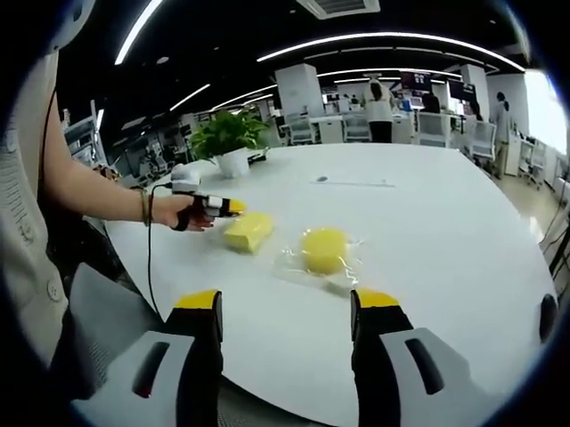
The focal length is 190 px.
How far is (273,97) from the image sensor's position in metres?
5.204

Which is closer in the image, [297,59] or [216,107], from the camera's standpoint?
[297,59]

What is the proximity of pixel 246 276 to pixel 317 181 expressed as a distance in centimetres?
41.9

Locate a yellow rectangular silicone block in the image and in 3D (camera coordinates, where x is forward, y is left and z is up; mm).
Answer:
[249, 231], at (373, 74, -43)

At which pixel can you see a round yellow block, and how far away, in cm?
(325,250), 28.8 cm

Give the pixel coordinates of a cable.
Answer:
(149,265)

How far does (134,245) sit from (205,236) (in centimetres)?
33.4

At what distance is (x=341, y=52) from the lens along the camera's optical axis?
387.4 centimetres

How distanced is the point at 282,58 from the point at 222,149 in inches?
208.22

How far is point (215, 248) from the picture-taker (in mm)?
413

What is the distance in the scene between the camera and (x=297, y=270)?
12.20 inches

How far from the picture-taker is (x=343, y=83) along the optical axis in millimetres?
5227

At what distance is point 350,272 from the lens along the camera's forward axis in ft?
0.918

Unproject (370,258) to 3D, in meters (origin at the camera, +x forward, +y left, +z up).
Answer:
(0.295, -0.146, -0.083)

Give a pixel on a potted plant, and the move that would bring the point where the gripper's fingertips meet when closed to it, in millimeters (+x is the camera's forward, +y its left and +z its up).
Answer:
[232,147], offset (660, 252, 340)

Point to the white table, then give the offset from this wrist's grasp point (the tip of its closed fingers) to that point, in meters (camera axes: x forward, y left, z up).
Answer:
[427,222], offset (0.196, -0.295, 0.029)

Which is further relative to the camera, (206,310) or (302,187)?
(302,187)

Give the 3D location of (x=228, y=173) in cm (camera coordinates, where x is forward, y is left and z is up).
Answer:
(86.1, 27.8, 17.6)

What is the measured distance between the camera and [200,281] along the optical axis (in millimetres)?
324

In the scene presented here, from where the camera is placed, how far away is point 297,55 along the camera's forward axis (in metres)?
4.037

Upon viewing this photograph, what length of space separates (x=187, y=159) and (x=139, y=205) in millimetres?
5449

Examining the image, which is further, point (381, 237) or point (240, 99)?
point (240, 99)
